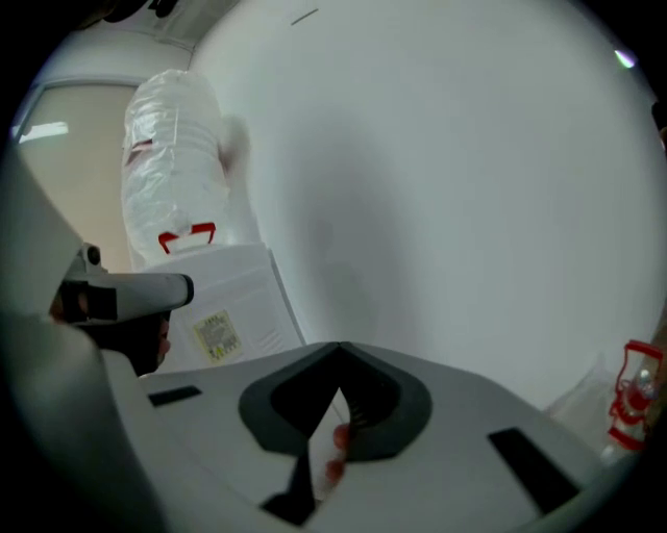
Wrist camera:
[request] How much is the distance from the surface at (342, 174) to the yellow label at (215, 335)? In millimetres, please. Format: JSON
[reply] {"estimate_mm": 314}
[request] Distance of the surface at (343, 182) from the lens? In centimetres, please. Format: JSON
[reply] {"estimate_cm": 22}
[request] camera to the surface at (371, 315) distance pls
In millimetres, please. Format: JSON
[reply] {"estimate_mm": 257}
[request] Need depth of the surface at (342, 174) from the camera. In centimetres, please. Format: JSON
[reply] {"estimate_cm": 22}
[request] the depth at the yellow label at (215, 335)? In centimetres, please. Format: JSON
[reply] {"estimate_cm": 19}
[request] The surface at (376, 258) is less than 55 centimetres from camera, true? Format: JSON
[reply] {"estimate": true}
